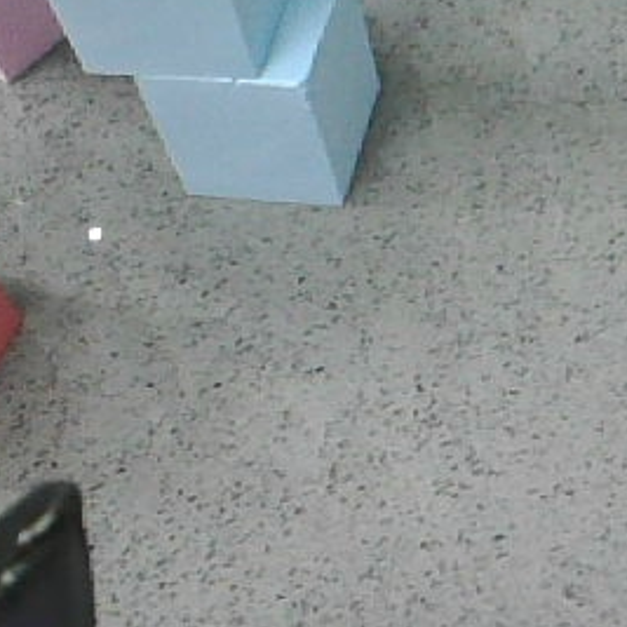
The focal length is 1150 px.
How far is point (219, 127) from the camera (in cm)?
38.7
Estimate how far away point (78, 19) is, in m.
0.36
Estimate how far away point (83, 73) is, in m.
0.47
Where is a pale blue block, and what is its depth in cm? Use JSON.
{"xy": [275, 135], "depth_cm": 38.3}
